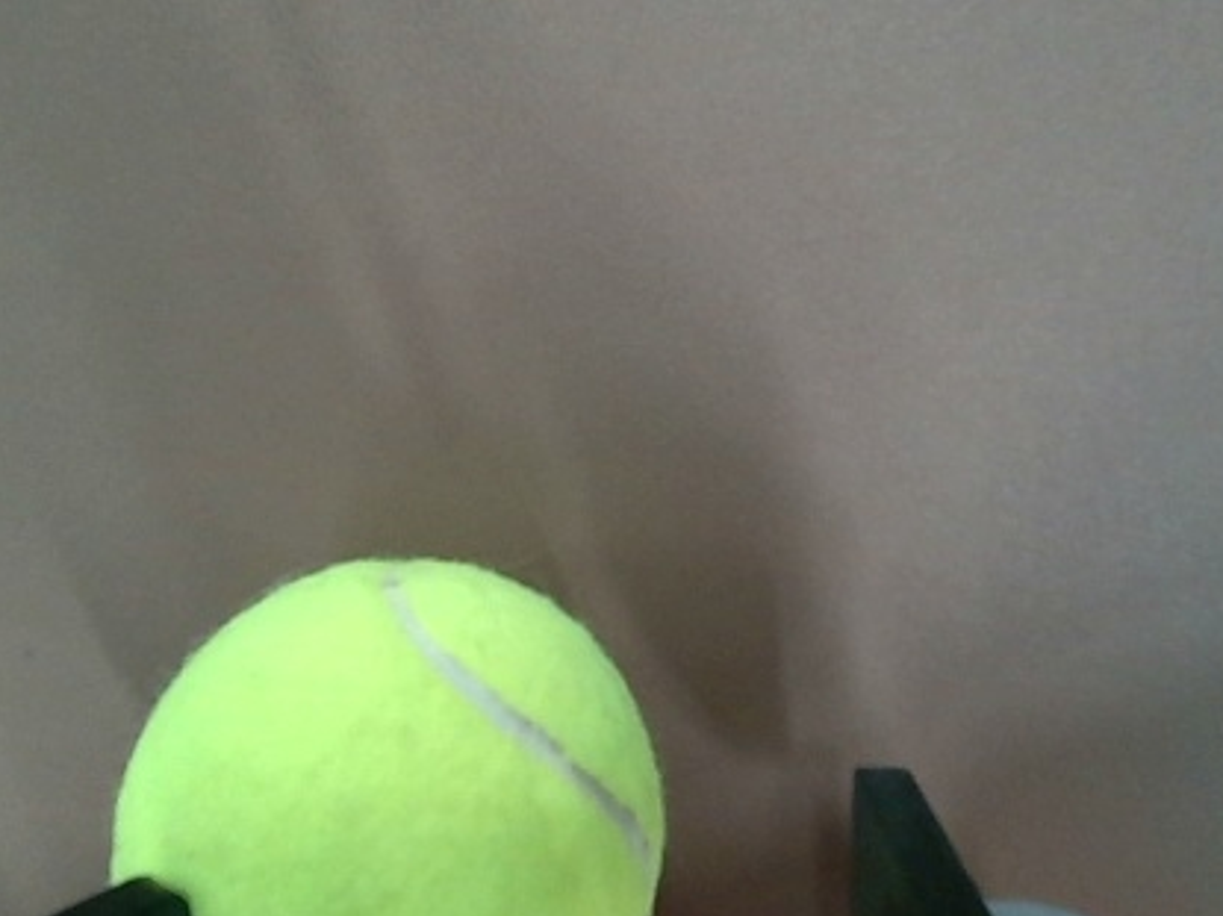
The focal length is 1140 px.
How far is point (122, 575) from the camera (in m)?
0.166
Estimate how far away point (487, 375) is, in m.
0.157
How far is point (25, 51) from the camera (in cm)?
15.4
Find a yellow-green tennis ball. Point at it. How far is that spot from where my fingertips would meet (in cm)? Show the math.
Where the fingertips would meet: at (527, 793), depth ≈ 16.4 cm
Yellow-green tennis ball: at (396, 779), depth ≈ 12.5 cm
Ahead = object depth - fingertip depth = 12.5 - 16.4 = -3.9 cm
Right of the fingertips ≈ -1.2 cm
Down from the fingertips ≈ -1.6 cm
Straight-line distance = sqrt(ahead^2 + right^2 + down^2) = sqrt((-3.9)^2 + (-1.2)^2 + (-1.6)^2) = 4.4 cm
